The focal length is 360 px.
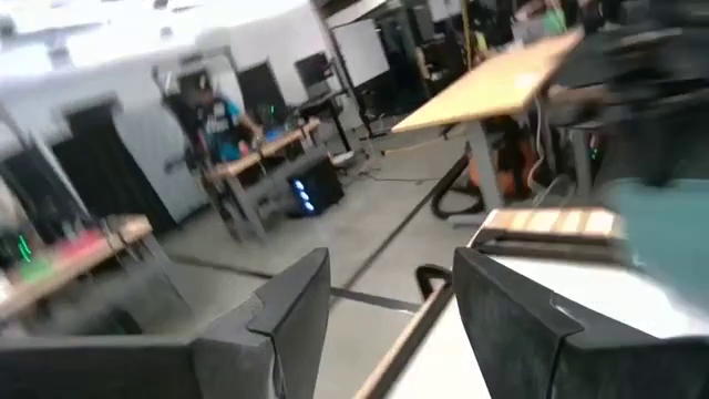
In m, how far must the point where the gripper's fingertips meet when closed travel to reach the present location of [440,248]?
2.10

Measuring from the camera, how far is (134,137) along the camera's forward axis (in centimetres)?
348.6

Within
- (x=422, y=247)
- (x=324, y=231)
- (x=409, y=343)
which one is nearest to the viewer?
(x=409, y=343)

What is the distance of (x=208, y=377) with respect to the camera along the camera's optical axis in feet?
0.13

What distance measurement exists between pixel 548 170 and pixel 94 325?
2.72 metres

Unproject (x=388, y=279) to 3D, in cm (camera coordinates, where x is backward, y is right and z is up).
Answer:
(-207.2, 17.6, -45.3)

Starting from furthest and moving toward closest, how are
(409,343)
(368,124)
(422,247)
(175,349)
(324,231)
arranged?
(368,124) > (324,231) > (422,247) > (409,343) > (175,349)

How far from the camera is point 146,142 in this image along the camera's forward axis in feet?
11.62

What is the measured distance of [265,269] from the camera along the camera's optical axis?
2.79 m

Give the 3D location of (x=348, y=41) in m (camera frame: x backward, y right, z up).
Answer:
(-3.674, -0.096, 1.644)

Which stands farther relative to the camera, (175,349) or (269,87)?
(269,87)

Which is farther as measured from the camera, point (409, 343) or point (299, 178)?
point (299, 178)

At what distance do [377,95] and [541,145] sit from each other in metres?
2.19

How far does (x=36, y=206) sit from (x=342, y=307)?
5.763 feet

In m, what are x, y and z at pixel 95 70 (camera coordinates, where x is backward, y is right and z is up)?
(-3.431, -2.538, 1.269)

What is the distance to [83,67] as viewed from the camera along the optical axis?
3.38 meters

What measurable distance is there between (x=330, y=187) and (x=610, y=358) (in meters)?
3.35

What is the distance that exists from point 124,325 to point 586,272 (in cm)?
224.1

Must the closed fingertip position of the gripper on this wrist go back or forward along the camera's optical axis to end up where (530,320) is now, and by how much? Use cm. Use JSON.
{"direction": "back", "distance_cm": 4.4}

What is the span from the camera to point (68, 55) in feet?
10.89

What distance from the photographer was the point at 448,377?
1.612 ft

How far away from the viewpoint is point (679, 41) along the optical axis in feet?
0.82

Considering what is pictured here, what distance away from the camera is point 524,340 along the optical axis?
0.222 feet

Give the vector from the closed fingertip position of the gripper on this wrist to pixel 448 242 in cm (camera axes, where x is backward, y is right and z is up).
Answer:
(-205.6, 53.6, -22.7)

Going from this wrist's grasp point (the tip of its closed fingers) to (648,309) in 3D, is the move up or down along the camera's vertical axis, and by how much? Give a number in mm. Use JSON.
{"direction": "down", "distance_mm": 128}

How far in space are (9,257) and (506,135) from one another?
266.5 cm
